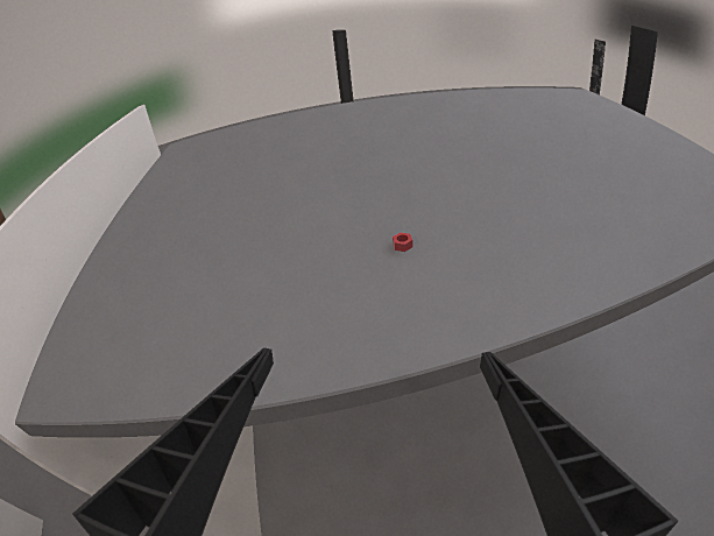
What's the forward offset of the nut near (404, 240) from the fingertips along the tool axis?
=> 22.6 centimetres
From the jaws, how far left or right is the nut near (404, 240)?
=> right: 2.8 centimetres
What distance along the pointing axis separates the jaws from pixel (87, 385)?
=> 6.4 centimetres
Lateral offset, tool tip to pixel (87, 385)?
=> left: 28.9 centimetres
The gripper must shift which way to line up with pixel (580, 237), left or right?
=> right
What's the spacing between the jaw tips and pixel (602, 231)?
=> 34.9 centimetres
